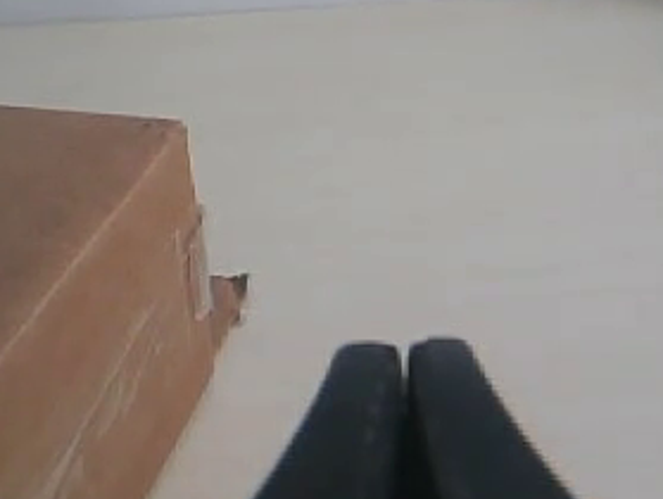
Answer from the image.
Could you estimate how far the point at x=362, y=379 is from the camera? About 10.8 centimeters
Estimate how far the point at x=129, y=253 lies from the point at x=619, y=431 in the physical scene. About 16.8 centimeters
Camera distance of the point at x=504, y=340? About 42.4 centimeters
What's the distance from my viewpoint to the point at x=554, y=279? About 44.9 centimeters
What depth does the camera see the point at x=507, y=269 at? About 45.6 centimeters
